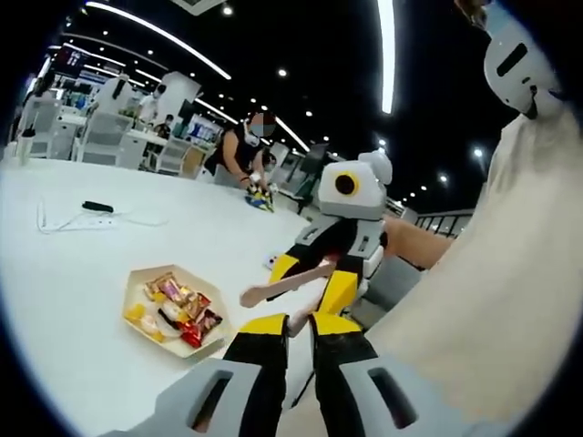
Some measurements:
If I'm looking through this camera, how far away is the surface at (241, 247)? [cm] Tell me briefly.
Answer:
The surface at (241, 247) appears at a camera distance of 68.9 cm.
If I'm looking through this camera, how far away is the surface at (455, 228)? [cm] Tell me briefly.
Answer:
The surface at (455, 228) appears at a camera distance of 361.5 cm.
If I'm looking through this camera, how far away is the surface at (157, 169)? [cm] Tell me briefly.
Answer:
The surface at (157, 169) appears at a camera distance of 216.5 cm.
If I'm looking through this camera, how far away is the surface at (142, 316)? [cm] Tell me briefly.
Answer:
The surface at (142, 316) appears at a camera distance of 20.6 cm.
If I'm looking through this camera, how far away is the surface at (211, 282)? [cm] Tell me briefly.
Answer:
The surface at (211, 282) appears at a camera distance of 42.5 cm.
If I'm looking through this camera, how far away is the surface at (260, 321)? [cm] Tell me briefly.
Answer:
The surface at (260, 321) appears at a camera distance of 9.0 cm.
